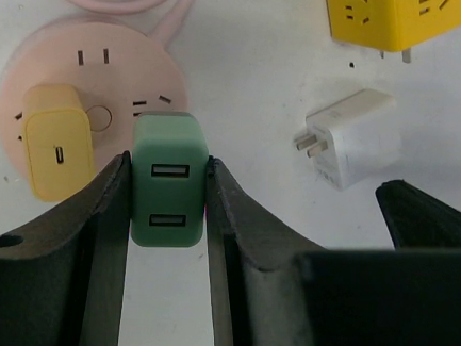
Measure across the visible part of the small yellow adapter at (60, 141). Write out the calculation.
True span ≈ 2.7 cm
Opposite edges: (24, 145), (91, 138)
Span in the image = √((91 - 24)² + (145 - 138)²) = 67 px
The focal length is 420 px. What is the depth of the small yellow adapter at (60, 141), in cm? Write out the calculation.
Depth = focal length · true span / span in the image = 420 · 2.7 / 67 = 16.9 cm
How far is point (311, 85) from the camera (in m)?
0.293
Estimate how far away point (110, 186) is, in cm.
11.1
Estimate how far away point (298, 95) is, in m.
0.292
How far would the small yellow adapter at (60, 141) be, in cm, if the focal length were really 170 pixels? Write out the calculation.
Depth = focal length · true span / span in the image = 170 · 2.7 / 67 = 6.9 cm
